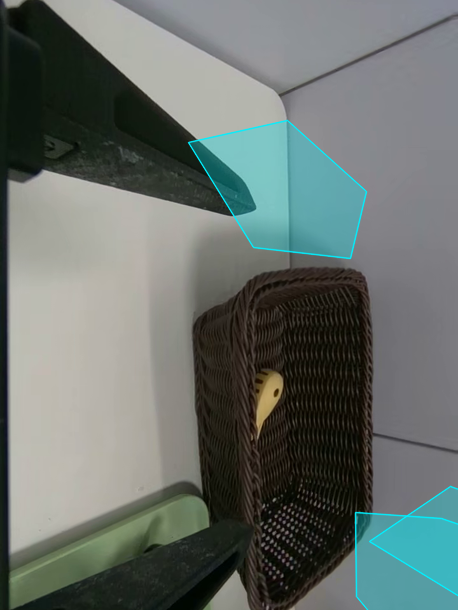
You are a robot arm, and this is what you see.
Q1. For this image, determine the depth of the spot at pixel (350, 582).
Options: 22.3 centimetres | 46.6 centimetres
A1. 46.6 centimetres

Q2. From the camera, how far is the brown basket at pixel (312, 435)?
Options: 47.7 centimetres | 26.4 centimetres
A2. 47.7 centimetres

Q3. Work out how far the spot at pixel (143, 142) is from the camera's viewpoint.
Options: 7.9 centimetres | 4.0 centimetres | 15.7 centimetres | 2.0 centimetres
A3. 7.9 centimetres

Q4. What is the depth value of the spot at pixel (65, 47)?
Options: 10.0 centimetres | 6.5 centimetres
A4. 6.5 centimetres

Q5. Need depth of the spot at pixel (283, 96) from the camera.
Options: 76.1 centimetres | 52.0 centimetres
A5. 52.0 centimetres

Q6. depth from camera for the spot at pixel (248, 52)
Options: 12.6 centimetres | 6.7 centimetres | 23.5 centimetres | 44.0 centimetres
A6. 44.0 centimetres

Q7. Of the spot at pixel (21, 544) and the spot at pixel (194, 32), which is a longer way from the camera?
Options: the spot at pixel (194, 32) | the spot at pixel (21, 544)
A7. the spot at pixel (194, 32)

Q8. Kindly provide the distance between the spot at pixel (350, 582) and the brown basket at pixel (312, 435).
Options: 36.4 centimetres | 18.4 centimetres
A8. 18.4 centimetres

